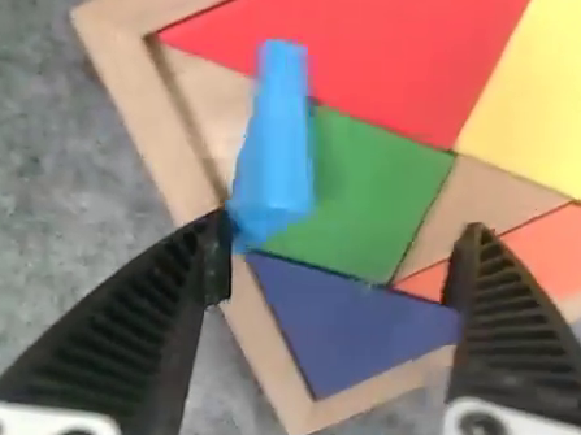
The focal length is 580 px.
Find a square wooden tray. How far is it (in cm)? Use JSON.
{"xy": [130, 47], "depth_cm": 11.7}
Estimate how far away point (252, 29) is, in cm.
12.1
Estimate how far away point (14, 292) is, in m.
0.14
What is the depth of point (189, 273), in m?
0.11
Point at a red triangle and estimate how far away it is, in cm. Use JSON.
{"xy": [397, 8], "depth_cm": 12.3}
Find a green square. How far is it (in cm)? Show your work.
Pixel: (371, 183)
Endpoints: (330, 269), (385, 130)
Span in pixels = sqrt((385 - 330)**2 + (269 - 130)**2) = 149 px
Actual span ~ 3.6 cm
Distance = focal length * actual span / span in pixels = 580 * 3.6 / 149 = 14.0 cm
